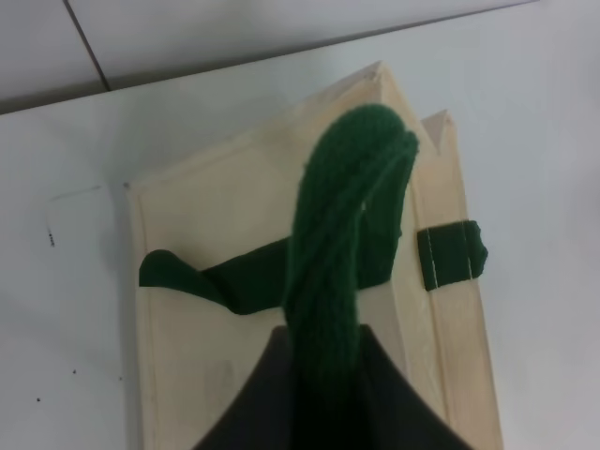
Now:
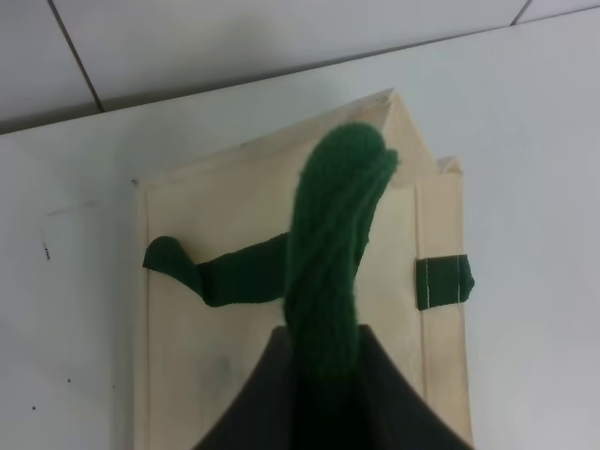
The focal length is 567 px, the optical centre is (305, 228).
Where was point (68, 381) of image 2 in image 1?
[74, 372]
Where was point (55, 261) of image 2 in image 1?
[59, 248]
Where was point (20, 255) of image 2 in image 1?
[22, 242]
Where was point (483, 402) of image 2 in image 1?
[504, 399]
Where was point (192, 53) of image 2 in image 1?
[201, 29]
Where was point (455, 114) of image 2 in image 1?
[479, 95]
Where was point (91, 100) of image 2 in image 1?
[97, 78]
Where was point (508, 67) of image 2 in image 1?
[536, 45]
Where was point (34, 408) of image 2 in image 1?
[38, 400]
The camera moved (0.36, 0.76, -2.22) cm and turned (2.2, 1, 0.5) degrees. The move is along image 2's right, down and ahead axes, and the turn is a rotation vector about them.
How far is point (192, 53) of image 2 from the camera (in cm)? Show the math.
Same point in image 1: (201, 29)
Lens distortion: small
With the camera's turn undone = (201, 29) rotated by (-2.2, -1, -0.5) degrees = (190, 53)
Parallax in x = 190 − 192 = -2 px, too small to triangulate
Depth ≈ 49.9 cm
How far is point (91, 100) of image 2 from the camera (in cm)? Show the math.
Same point in image 1: (97, 78)
Lens distortion: small
With the camera's turn undone = (97, 78) rotated by (-2.2, -1, -0.5) degrees = (86, 102)
Parallax in x = 86 − 91 = -5 px, too small to triangulate
Depth ≈ 52.2 cm
